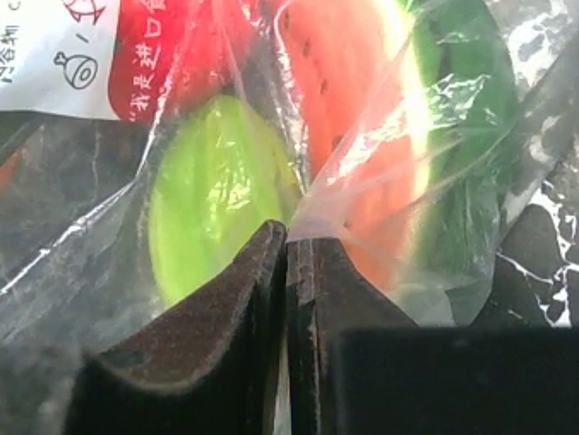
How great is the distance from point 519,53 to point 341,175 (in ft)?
0.277

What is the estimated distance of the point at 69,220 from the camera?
8.97 inches

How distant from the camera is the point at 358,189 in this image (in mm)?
174

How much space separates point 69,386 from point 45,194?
0.623 ft

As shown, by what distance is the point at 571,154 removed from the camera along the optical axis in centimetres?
22.5

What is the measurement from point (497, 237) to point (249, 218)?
0.297 ft

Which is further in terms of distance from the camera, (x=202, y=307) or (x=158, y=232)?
(x=158, y=232)

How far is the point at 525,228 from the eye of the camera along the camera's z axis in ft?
0.756

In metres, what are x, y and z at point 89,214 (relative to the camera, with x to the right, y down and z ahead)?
(-0.066, -0.001, 0.228)

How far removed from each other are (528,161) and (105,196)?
0.466 ft

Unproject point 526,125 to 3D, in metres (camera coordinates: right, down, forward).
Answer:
(0.079, -0.030, 0.218)

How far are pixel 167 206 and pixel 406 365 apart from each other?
0.580 ft

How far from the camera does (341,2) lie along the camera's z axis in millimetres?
179

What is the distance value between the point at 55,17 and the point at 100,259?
0.274 ft

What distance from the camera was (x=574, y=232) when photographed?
22.4 centimetres

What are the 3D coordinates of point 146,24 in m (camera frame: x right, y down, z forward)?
(-0.041, -0.056, 0.193)

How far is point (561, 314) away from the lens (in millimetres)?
226

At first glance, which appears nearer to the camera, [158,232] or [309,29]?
[309,29]

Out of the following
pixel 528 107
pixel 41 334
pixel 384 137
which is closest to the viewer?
pixel 384 137

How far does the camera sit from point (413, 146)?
0.566 ft

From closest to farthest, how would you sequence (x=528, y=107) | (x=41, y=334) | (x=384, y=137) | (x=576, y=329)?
(x=576, y=329) → (x=384, y=137) → (x=528, y=107) → (x=41, y=334)

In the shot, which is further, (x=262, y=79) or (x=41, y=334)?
(x=41, y=334)

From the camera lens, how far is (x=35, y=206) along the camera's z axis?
22.0 centimetres
